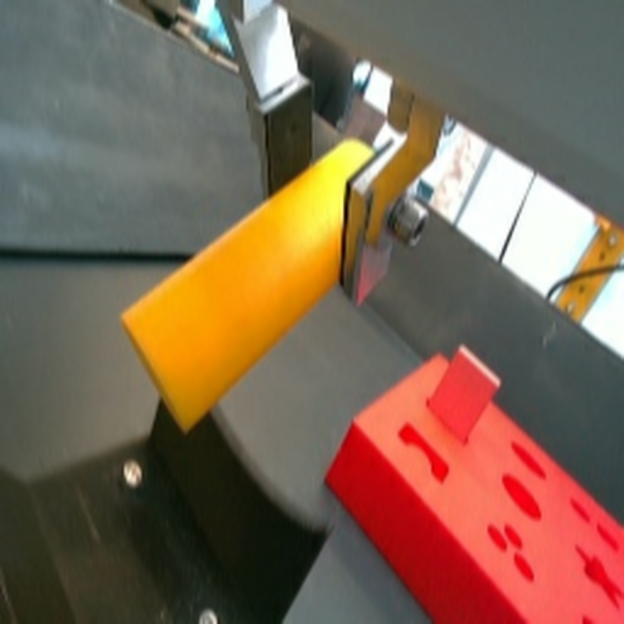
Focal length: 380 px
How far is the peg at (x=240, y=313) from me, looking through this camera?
about 11.2 cm

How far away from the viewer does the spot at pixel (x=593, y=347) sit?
about 46.8 cm

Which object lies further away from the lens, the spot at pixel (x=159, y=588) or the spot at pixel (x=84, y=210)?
the spot at pixel (x=84, y=210)

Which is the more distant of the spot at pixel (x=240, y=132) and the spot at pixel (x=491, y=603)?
the spot at pixel (x=240, y=132)

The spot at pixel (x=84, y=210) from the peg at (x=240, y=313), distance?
about 30.2 cm

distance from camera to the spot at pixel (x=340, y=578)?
about 24.8 cm

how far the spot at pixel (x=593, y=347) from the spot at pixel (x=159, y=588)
about 51.9 cm

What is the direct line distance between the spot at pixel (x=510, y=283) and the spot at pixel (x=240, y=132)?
about 40.5 cm

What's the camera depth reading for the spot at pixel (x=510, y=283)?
about 51.8 cm

